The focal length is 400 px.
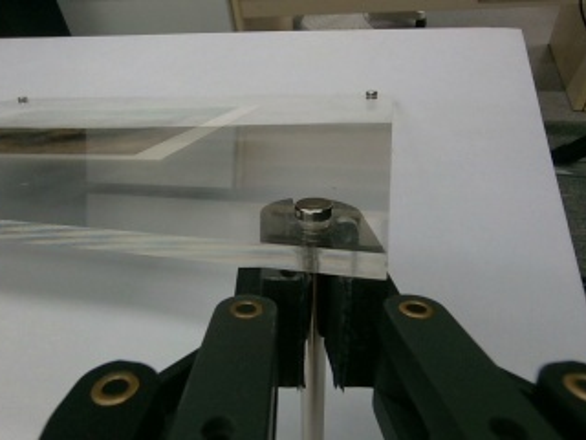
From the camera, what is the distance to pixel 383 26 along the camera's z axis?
1.83 meters

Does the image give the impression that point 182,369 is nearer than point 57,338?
Yes

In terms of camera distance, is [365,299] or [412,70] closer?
[365,299]

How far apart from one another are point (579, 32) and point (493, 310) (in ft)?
5.29

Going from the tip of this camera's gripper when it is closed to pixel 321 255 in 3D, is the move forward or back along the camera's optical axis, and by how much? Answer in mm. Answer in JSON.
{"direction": "back", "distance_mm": 33}

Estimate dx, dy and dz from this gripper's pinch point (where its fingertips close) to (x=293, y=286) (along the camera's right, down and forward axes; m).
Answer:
(-0.003, 0.007, -0.034)

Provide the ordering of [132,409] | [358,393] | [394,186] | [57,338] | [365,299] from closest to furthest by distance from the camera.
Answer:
1. [132,409]
2. [365,299]
3. [358,393]
4. [57,338]
5. [394,186]

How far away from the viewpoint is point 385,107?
280mm

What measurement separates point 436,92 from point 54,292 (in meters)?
0.27

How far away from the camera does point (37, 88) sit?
0.38m

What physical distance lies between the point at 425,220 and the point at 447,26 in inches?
81.35

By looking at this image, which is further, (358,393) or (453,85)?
(453,85)

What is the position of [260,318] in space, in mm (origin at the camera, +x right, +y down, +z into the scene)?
(-6, 17, 68)

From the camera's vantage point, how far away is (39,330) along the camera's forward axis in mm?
172

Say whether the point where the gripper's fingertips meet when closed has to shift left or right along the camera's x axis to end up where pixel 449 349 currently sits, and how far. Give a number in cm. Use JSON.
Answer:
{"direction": "right", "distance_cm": 2.1}

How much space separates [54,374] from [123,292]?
1.72 inches

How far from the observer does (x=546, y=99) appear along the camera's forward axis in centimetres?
139.8

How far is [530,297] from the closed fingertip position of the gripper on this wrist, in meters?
0.11

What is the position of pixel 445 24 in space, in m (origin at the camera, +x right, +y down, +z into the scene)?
(0.729, -0.935, 1.935)

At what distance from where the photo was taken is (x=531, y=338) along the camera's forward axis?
0.15m

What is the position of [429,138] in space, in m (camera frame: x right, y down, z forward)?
(0.083, -0.050, 0.249)

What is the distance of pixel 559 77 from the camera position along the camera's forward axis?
1491 mm

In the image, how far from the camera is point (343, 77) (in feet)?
1.05

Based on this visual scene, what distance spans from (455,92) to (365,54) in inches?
3.95

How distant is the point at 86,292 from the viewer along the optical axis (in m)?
0.19

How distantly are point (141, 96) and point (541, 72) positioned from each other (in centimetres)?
165.7

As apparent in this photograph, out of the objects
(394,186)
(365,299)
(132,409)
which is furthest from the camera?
(394,186)
